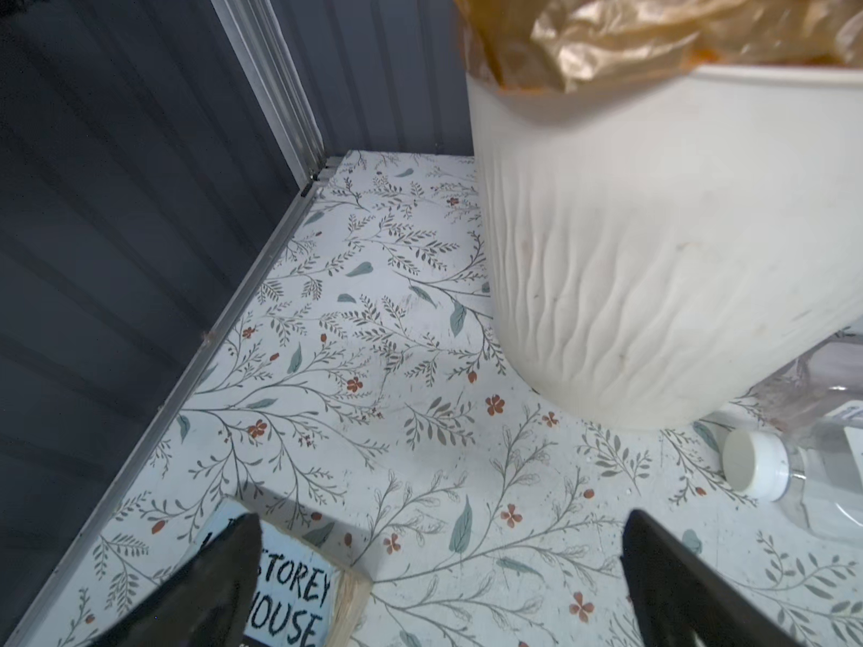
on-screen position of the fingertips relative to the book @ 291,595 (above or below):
above
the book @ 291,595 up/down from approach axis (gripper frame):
down 15.5 cm
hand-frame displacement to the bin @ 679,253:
right 8.8 cm; up 4.9 cm; forward 6.8 cm
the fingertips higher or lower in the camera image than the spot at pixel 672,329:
lower
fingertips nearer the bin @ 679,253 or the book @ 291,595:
the bin
